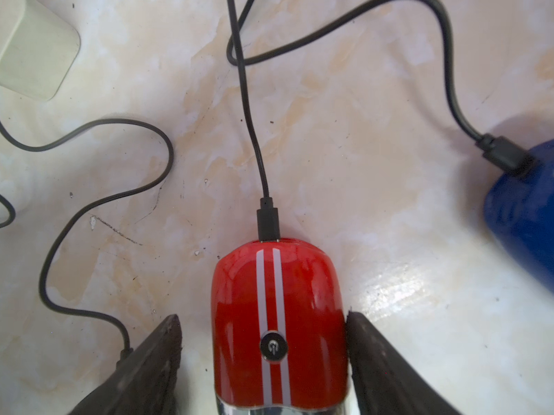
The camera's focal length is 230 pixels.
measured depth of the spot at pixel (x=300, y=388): 3.2 in.
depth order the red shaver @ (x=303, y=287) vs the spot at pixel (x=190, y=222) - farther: The spot at pixel (x=190, y=222).
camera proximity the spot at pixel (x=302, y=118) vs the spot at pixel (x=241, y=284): The spot at pixel (x=241, y=284).
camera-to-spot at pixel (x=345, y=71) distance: 4.6 in.
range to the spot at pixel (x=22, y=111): 5.1 in.
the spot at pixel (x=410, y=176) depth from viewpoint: 4.6 in.
